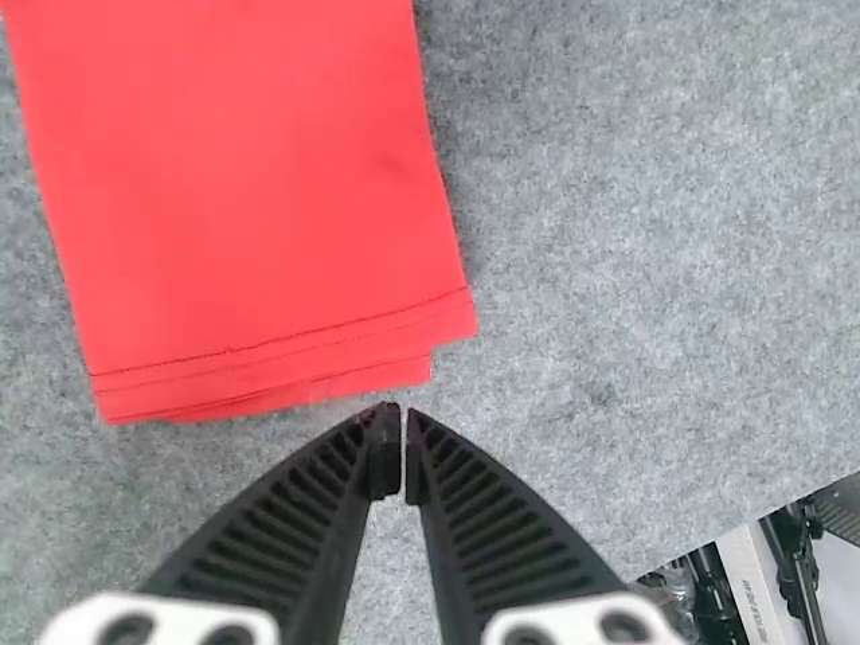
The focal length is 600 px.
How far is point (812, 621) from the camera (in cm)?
102.1
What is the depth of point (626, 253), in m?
0.294
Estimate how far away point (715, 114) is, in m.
0.292
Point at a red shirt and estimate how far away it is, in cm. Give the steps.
Position in the image: (242, 188)
Edge pixels: (49, 224), (433, 146)
Size in the image = sqrt((433 - 49)**2 + (224 - 146)**2) = 392 px
Real size ~ 14.6 cm
Distance from the camera = focal length * real size / size in the image = 600 * 14.6 / 392 = 22.3 cm
